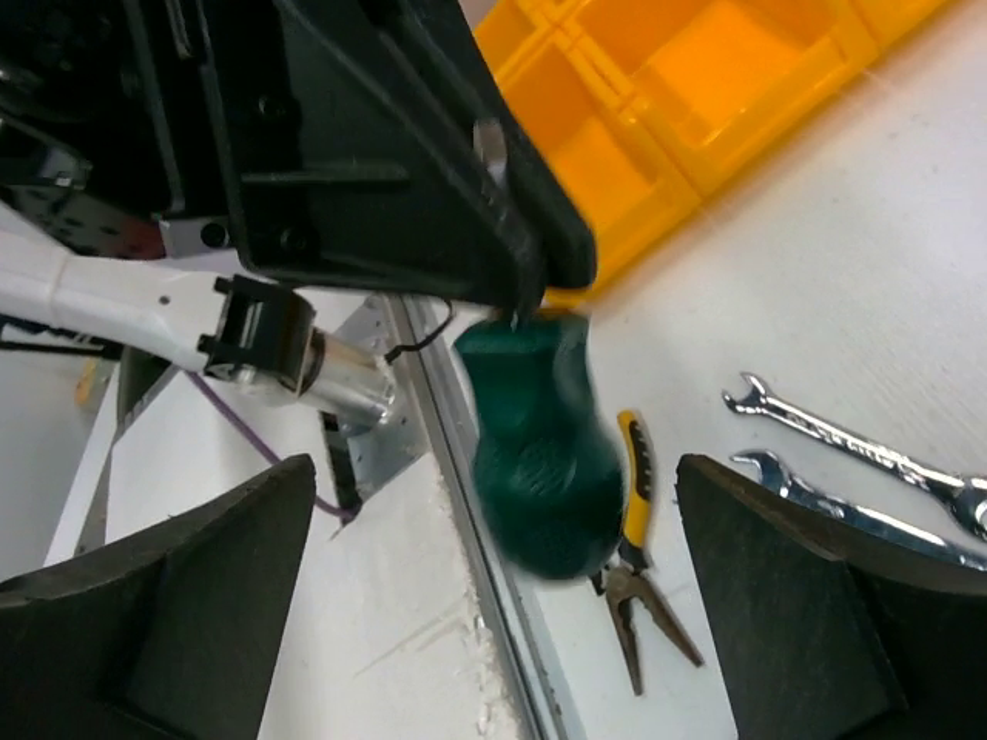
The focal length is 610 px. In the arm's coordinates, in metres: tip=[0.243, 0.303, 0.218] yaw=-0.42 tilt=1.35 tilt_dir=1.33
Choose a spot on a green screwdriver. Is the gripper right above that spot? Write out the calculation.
Green screwdriver: pixel (532, 417)
Spot straight below the gripper: (771, 567)
Error right in the picture ≈ 0.022 m (as if seen from straight overhead; perspective puts the point's pixel left of the landing spot)
Error up in the picture ≈ 0.004 m
Picture right, in the arm's axes = (cos(yaw), sin(yaw)) = (cos(-0.42), sin(-0.42)) = (0.913, -0.408)
Picture up, in the arm's axes = (-sin(yaw), cos(yaw)) = (0.408, 0.913)
Move = error right · picture right + error up · picture up = 0.022 · (0.913, -0.408) + 0.004 · (0.408, 0.913) = (0.022, -0.005) m
Target = tip + move = (0.243, 0.303) + (0.022, -0.005) = (0.265, 0.298) m
Length of the move = √(0.022² + (-0.005)²) = 0.023 m
Lined up (within 0.02 m)? 0.023 ≥ 0.02, so no
